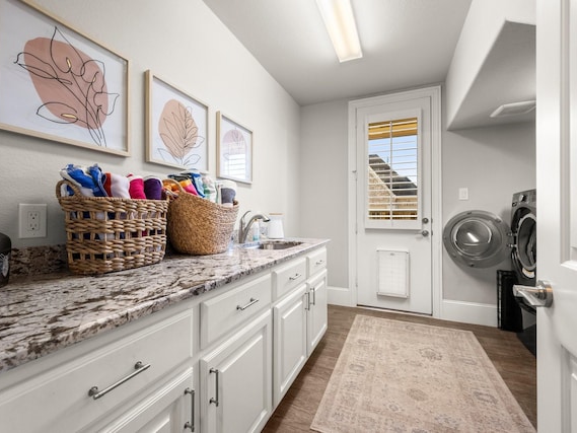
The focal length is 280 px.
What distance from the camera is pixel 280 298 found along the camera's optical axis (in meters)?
1.43

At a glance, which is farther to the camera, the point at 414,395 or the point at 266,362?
the point at 414,395

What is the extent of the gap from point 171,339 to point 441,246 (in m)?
2.88

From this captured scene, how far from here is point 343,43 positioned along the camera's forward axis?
7.15 feet

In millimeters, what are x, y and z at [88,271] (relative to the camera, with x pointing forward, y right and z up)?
(919, -665, -182)

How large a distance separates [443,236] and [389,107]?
151 cm

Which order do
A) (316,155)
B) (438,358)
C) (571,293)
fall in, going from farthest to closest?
(316,155) → (438,358) → (571,293)

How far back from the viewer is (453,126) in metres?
2.73

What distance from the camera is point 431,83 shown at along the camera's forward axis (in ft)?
9.65

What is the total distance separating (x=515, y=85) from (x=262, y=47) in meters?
1.87

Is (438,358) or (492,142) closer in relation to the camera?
(438,358)

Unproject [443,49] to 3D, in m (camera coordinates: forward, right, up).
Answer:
(2.35, 1.30, 1.41)

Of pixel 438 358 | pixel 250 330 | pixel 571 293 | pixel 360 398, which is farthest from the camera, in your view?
pixel 438 358

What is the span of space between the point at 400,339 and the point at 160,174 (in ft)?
7.38

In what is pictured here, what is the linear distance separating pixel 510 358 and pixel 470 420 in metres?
0.94

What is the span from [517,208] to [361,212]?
139 centimetres

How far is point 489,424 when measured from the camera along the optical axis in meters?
1.42

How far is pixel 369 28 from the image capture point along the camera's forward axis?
2.10 metres

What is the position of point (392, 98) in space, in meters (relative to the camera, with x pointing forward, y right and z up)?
(3.09, 1.15, 1.30)

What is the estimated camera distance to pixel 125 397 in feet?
1.99

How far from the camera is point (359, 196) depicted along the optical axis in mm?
3240

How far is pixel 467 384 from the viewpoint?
1.75 metres

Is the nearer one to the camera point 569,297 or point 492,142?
point 569,297
